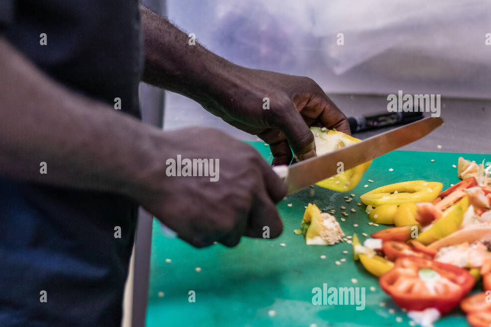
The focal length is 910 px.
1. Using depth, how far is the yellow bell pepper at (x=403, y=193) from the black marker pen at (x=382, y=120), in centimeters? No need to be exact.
15 centimeters.
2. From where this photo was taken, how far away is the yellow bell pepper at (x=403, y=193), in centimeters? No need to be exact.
109 centimeters.
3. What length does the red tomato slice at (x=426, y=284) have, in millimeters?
93 millimeters.
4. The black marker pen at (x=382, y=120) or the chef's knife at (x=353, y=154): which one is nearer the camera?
The chef's knife.
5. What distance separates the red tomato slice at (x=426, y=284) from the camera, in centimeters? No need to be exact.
90 centimeters.
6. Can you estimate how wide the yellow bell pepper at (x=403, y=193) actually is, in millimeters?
26 millimeters.
